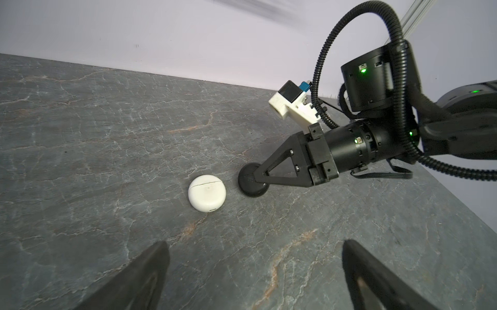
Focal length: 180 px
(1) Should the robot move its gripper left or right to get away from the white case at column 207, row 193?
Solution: Right
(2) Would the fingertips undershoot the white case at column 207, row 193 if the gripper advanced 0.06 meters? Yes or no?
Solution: Yes
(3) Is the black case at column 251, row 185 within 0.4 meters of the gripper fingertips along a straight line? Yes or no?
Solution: Yes
